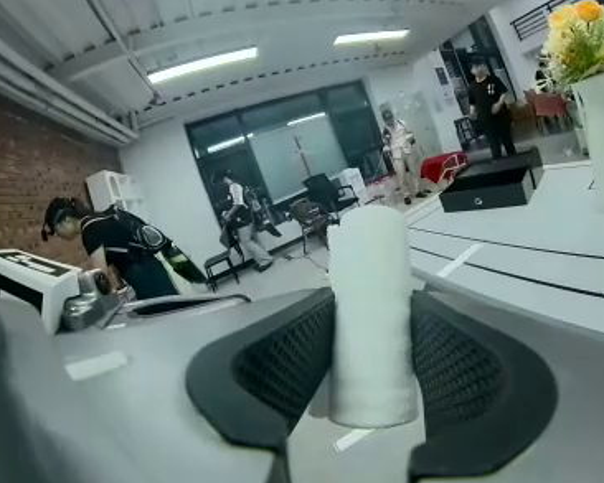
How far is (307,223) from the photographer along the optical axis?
11.847 ft

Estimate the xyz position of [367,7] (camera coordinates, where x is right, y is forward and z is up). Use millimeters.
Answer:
(624, 2126, 2838)

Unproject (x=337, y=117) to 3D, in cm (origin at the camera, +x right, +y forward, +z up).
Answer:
(60.8, 443.6, 238.9)

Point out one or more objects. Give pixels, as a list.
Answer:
- white cylinder [373,290]

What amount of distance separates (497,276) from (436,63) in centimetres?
583.1

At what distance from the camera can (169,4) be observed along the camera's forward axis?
1.570 meters

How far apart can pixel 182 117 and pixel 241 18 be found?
8.015 feet

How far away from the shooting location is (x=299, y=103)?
14.294 feet

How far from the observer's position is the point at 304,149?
14.785 feet

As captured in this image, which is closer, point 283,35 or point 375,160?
point 283,35

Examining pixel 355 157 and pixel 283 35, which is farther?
pixel 355 157

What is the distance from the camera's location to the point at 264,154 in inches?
175.21

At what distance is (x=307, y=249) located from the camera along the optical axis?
12.160 ft

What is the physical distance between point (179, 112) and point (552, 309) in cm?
487.4

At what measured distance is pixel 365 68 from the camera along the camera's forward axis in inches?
156.02

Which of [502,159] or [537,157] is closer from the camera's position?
[537,157]

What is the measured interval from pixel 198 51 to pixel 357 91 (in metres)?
3.194

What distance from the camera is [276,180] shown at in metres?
4.542
